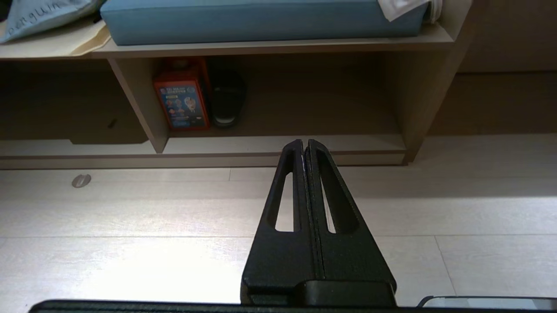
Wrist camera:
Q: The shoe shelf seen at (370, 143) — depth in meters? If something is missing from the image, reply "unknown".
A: 0.908
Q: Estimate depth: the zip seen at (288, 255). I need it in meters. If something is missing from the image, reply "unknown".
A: unknown
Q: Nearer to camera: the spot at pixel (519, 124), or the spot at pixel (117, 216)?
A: spot at pixel (117, 216)
